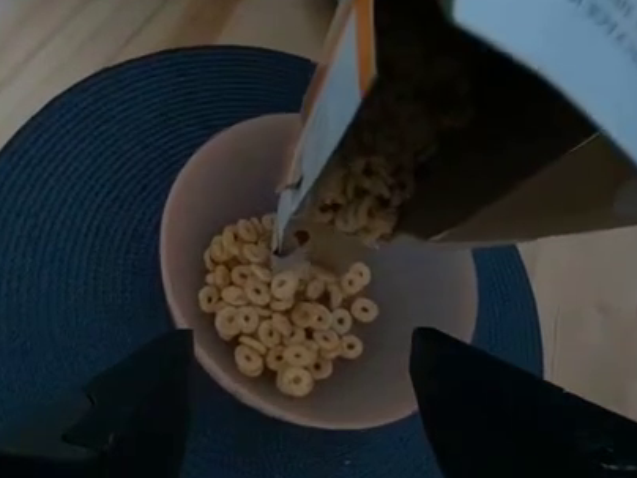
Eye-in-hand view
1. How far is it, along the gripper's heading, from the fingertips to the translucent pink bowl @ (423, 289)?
0.179 m
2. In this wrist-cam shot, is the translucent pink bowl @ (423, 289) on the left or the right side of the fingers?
right
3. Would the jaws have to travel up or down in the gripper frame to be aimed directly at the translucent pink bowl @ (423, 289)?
down
